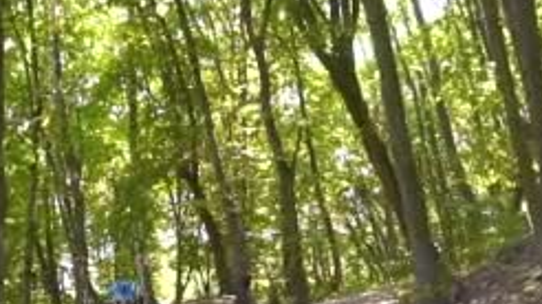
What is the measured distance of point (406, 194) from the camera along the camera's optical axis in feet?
57.2

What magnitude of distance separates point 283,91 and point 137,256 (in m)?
6.78

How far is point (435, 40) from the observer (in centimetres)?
3167

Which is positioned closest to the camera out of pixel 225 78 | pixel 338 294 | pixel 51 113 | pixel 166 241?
pixel 51 113

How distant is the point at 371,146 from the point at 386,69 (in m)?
2.55

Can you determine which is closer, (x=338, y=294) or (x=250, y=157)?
(x=250, y=157)

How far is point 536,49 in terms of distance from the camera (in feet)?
45.7

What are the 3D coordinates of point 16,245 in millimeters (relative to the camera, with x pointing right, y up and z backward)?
(-6687, -2448, -27642)

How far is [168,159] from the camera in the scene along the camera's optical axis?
28.6 metres

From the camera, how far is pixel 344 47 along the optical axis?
1880 cm

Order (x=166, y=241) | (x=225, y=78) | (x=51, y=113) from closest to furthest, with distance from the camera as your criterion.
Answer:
(x=51, y=113) < (x=225, y=78) < (x=166, y=241)

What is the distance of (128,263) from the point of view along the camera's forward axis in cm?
3911

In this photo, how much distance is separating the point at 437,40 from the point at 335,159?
10130mm

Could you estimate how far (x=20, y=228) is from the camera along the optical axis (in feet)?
87.4

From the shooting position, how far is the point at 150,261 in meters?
43.7

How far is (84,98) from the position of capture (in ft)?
95.9

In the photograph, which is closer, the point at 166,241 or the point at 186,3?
the point at 186,3

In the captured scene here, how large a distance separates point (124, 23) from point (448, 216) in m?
9.79

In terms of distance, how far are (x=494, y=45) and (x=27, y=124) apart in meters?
9.95

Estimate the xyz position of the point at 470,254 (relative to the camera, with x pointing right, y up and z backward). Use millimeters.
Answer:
(4899, -2535, -26550)

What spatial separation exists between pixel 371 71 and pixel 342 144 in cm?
280

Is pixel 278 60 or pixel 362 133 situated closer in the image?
pixel 362 133

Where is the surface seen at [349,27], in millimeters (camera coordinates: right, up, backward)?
(1323, 2114, -18606)
